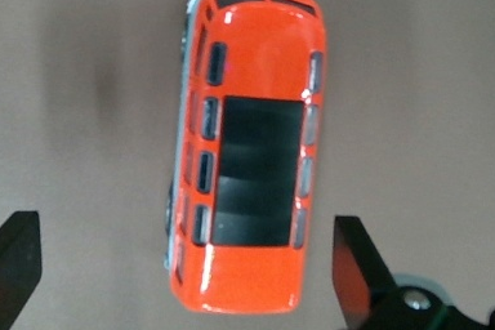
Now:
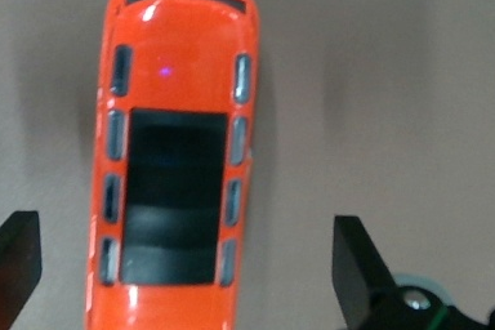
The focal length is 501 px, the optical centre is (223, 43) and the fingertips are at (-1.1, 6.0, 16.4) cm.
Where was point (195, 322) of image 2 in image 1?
[272, 278]
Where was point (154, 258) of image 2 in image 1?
[239, 223]
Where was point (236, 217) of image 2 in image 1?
[307, 189]
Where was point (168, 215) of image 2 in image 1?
[252, 187]
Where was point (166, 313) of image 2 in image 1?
[248, 270]
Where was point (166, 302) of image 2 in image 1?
[248, 260]
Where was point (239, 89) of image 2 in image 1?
[312, 81]
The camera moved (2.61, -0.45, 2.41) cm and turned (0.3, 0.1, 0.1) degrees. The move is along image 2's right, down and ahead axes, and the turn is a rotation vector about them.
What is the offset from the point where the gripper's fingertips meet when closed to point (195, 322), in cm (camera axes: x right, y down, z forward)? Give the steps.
Match in image 1: (272, 278)
Lens distortion: small
With the camera's turn undone = (272, 278) rotated by (-0.3, -0.1, -0.1) degrees = (272, 281)
Shift in x = 272 - 195 = 77 px
Pixels from centre = 272 - 223 = 49 px
Depth = (focal length * move right - pixels from centre * move ahead) / shift = (501 * 2.61 - 49 * 2.41) / 77 = (1307.61 - 118.09) / 77 = 1189.52 / 77 = 15.4 cm
Right of the camera = (x - centre x) * depth / focal length = (195 - 223) * 15.4 / 501 = -0.9 cm
Down from the camera = (y - centre y) * depth / focal length = (322 - 43) * 15.4 / 501 = 8.6 cm
Offset = (right, down, depth) - fingertips = (-0.9, 8.6, 15.4) - (-1.1, 6.0, 16.4) = (0.2, 2.6, -1.0) cm
Between the fingers? no
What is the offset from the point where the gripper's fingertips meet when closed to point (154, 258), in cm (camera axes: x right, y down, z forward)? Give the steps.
Match in image 1: (239, 223)
Lens distortion: small
With the camera's turn undone = (239, 223) rotated by (-0.3, -0.1, -0.1) degrees = (238, 226)
Shift in x = 238 - 154 = 84 px
Pixels from centre = 238 - 223 = 15 px
Depth = (focal length * move right - pixels from centre * move ahead) / shift = (501 * 2.61 - 15 * 2.41) / 84 = (1307.61 - 36.15) / 84 = 1271.46 / 84 = 15.1 cm
Right of the camera = (x - centre x) * depth / focal length = (154 - 223) * 15.1 / 501 = -2.1 cm
Down from the camera = (y - centre y) * depth / focal length = (258 - 43) * 15.1 / 501 = 6.5 cm
Offset = (right, down, depth) - fingertips = (-2.1, 6.5, 15.1) - (-1.1, 6.0, 16.4) = (-1.0, 0.5, -1.3) cm
Between the fingers? yes
